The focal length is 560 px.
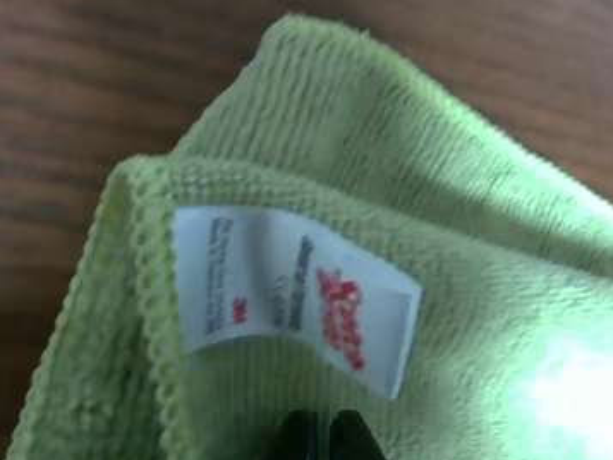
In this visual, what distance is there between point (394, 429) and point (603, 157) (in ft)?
0.329

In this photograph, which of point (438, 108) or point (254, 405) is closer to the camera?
point (254, 405)

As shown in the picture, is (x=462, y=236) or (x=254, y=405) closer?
(x=254, y=405)

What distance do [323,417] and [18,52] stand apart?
0.081 meters

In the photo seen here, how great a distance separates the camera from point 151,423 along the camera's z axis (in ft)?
0.281

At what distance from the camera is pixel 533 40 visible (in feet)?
0.473

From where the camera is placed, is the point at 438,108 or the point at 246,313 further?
the point at 438,108

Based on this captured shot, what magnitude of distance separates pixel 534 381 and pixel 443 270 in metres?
0.034

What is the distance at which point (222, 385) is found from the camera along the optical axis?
89mm

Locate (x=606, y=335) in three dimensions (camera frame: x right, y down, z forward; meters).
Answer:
(0.068, 0.024, 0.123)

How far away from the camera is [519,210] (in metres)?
0.129

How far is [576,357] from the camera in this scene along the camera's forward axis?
0.395 feet

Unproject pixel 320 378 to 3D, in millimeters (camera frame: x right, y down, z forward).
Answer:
(2, 26, 98)

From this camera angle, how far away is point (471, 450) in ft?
0.370

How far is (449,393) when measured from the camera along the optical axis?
0.359ft

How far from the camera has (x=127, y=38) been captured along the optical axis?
0.332 ft

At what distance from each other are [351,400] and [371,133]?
0.169ft

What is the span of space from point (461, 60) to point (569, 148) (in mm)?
40

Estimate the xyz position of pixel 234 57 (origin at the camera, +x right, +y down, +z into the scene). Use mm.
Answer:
(-14, -34, 110)

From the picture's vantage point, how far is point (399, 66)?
11.1cm

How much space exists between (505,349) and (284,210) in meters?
0.056
